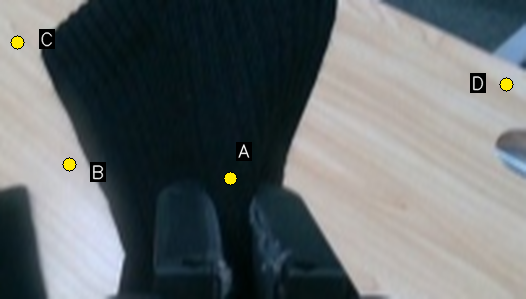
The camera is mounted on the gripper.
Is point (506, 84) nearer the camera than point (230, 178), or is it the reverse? Point (230, 178).
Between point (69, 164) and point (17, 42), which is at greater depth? Point (17, 42).
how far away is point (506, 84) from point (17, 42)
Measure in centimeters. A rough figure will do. 38 centimetres.
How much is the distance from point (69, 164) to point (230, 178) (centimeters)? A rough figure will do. 28 centimetres.
